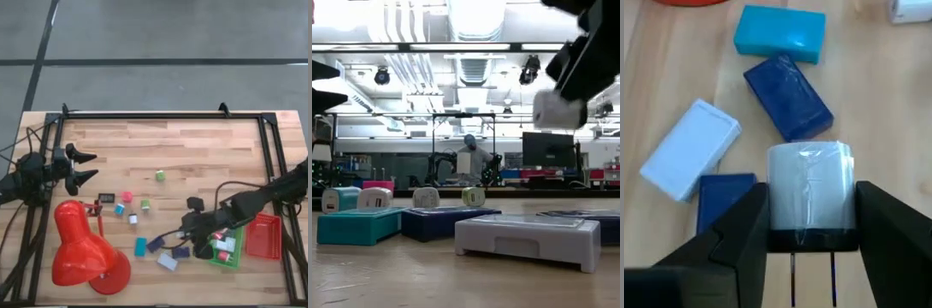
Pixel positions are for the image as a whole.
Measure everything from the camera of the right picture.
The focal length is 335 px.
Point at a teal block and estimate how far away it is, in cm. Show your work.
Pixel: (780, 32)
Endpoints: (736, 27), (825, 39)
Apparent size = sqrt((825 - 736)**2 + (39 - 27)**2) = 90 px
Physical size ~ 6.4 cm
Depth = focal length * physical size / apparent size = 335 * 6.4 / 90 = 23.8 cm
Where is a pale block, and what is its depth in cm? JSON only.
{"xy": [689, 149], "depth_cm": 21.2}
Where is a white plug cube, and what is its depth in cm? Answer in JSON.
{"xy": [811, 184], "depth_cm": 10.0}
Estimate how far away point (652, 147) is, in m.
0.231
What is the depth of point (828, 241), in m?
0.094
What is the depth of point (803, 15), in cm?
24.0
